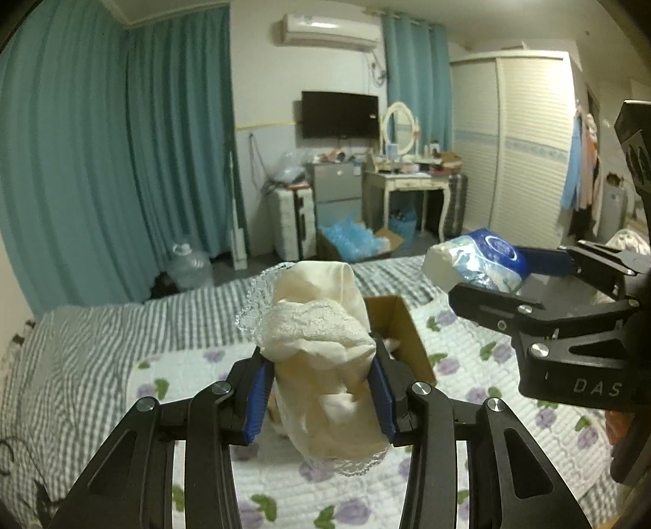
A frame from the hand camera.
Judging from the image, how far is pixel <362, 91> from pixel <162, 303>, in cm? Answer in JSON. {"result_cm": 233.9}
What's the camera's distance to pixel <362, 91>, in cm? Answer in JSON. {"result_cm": 198.9}
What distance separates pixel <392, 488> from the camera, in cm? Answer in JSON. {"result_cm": 24.1}
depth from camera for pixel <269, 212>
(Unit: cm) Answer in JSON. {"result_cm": 221.1}
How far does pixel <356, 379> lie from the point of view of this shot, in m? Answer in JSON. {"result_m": 0.092}
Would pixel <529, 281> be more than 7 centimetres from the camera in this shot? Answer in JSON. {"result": true}
